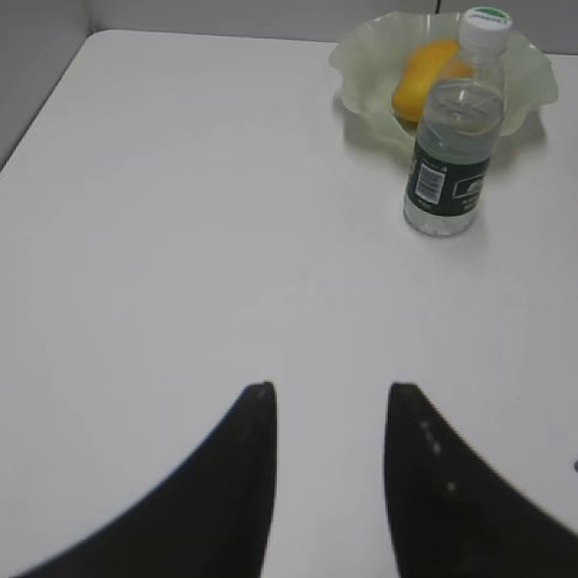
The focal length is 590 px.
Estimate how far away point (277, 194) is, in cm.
51.6
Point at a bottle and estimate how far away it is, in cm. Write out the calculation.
Position in the image: (459, 125)
Opposite edges: (424, 110), (499, 132)
Apparent span = sqrt((499 - 424)**2 + (132 - 110)**2) = 78 px
Physical span ~ 5.5 cm
Depth = focal length * physical span / apparent span = 590 * 5.5 / 78 = 41.6 cm
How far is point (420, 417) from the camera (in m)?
0.101
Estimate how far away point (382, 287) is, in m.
0.450
